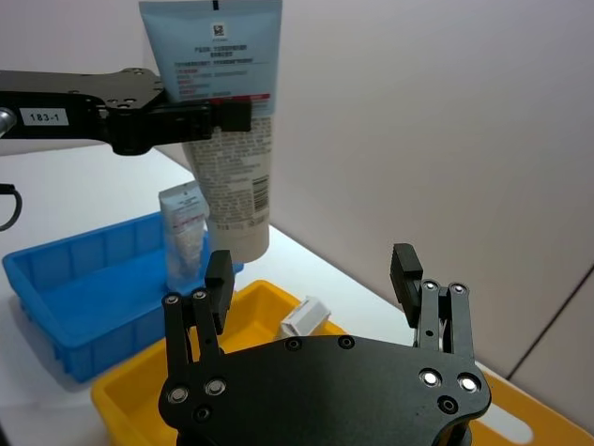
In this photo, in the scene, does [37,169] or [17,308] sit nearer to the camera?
[17,308]

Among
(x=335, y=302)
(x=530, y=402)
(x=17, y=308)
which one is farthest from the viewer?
(x=335, y=302)

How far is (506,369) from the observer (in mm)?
534

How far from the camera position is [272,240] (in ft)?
2.353

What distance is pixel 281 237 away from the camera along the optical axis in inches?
28.82

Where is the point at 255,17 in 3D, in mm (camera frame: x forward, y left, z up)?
(196, 22, 110)

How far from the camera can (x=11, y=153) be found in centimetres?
78.3

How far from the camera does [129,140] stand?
19.9cm

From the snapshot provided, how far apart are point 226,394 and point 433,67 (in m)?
0.474

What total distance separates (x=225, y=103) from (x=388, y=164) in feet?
1.249

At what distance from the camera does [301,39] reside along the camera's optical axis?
1.901ft

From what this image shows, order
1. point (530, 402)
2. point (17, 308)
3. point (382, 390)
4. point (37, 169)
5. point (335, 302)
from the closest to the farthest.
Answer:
point (382, 390) < point (530, 402) < point (17, 308) < point (335, 302) < point (37, 169)

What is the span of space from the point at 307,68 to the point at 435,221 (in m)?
0.313

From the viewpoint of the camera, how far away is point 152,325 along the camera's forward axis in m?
0.438

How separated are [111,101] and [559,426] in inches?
17.72

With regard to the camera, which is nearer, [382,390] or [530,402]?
[382,390]

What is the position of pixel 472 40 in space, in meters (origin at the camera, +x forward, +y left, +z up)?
(0.421, -0.203, 0.211)

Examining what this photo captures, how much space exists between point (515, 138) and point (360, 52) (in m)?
0.239

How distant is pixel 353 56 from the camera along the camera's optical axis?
0.532 m

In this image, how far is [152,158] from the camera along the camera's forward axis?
90.1cm

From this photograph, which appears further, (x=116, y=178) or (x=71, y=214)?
(x=116, y=178)

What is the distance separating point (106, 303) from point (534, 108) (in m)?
0.581

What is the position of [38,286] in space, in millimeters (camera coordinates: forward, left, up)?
(483, 341, -84)
